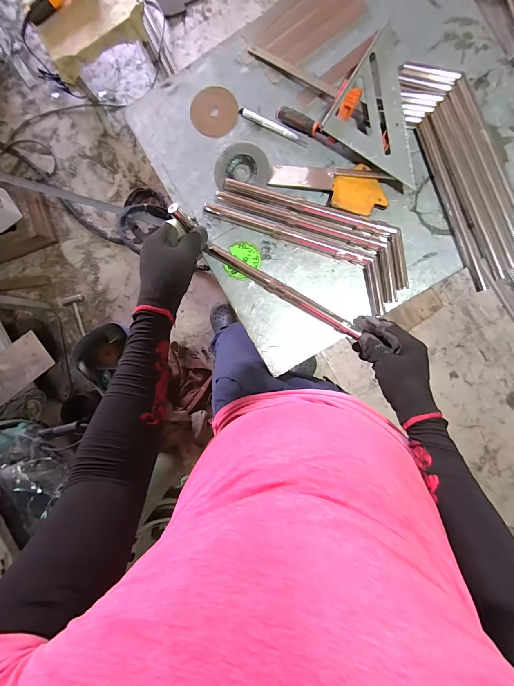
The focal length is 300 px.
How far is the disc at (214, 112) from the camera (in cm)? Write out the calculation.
Edges: (214, 86), (214, 138)
Real span ≈ 9.2 cm
Apparent span = 138 - 86 = 52 px
Distance = focal length × real span / apparent span = 300 × 9.2 / 52 = 53.1 cm
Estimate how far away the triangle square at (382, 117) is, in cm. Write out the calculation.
Edges: (388, 23), (410, 189)
Real span ≈ 26.2 cm
Apparent span = √((410 - 388)² + (189 - 23)²) = 167 px
Distance = focal length × real span / apparent span = 300 × 26.2 / 167 = 47.1 cm
